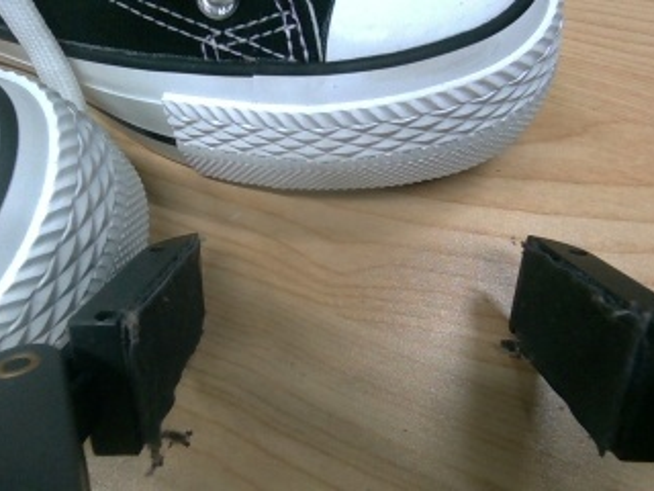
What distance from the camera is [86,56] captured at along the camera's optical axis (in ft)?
0.328

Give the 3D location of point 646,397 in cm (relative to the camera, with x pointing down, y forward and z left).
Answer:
(2.2, 6.4, -4.5)

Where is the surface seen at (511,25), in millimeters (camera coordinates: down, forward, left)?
(-44, 90, -37)

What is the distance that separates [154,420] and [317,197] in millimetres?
75

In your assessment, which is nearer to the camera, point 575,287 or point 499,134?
point 575,287

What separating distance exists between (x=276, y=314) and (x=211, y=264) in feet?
0.074

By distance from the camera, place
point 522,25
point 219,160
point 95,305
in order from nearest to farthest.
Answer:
point 95,305 → point 522,25 → point 219,160

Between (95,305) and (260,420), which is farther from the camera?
(260,420)

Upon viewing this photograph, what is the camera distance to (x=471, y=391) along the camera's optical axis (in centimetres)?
10.2

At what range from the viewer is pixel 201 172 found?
0.123 m

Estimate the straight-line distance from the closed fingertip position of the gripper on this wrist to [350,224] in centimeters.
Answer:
1.5

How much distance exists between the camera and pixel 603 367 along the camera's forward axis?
68 millimetres

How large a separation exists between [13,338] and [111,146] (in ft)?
0.144

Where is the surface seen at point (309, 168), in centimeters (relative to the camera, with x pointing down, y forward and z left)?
(-1.9, 10.8, 0.4)

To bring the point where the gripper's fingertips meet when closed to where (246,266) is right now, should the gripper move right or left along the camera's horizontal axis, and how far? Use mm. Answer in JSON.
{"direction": "left", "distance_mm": 27}

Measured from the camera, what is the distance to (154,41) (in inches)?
3.90

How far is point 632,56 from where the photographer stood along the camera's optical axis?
152 millimetres

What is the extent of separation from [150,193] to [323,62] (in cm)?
6.5

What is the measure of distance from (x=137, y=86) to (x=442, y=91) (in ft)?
0.225

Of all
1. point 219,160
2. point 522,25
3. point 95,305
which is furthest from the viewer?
point 219,160

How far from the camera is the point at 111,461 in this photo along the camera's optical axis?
84 mm

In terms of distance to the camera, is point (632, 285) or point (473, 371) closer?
point (632, 285)

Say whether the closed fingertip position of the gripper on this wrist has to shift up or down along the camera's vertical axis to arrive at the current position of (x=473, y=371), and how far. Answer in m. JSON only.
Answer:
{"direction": "down", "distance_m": 0.023}

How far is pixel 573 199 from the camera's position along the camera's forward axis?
12.5 centimetres

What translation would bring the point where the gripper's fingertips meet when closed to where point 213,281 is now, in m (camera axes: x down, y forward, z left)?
(0.003, 0.001, 0.035)

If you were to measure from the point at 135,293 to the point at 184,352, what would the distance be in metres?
0.018

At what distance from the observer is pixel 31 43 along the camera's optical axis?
3.79 inches
